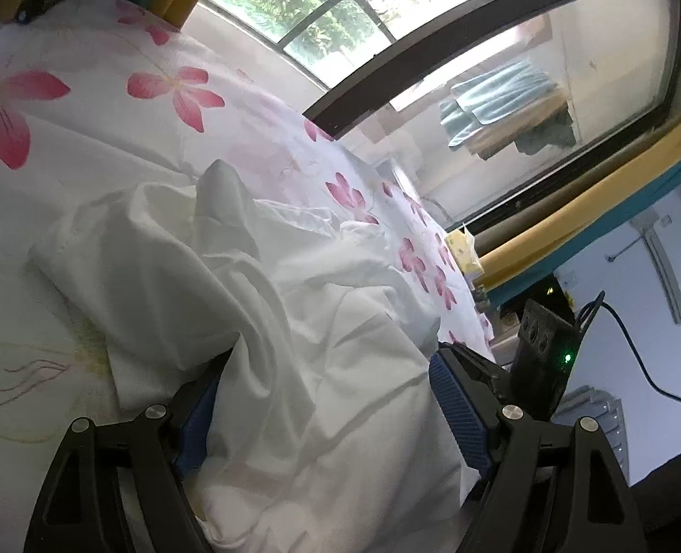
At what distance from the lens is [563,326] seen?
172mm

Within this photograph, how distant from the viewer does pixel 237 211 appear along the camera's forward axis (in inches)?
4.94

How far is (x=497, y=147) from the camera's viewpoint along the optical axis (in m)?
1.33

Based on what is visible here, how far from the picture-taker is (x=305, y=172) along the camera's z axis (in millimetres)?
293

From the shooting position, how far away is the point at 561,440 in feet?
0.20

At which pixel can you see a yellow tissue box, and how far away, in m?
[463,252], 0.695 m

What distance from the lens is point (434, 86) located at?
176.3 centimetres

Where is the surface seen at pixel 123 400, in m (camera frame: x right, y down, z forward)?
(-0.077, 0.044, 0.077)

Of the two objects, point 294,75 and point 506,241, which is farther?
point 294,75

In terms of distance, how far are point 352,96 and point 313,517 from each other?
1.748 feet

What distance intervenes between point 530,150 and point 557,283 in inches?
35.50

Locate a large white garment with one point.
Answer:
[291, 342]

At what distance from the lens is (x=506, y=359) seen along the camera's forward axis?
0.57 m

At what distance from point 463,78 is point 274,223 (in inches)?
79.96

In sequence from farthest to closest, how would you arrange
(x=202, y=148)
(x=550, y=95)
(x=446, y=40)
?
(x=550, y=95)
(x=446, y=40)
(x=202, y=148)

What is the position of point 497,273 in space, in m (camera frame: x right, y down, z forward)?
(0.524, -0.010, 0.888)

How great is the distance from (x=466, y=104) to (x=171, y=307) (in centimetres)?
173.0

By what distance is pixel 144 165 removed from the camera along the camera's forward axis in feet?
0.42

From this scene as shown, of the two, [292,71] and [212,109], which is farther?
[292,71]
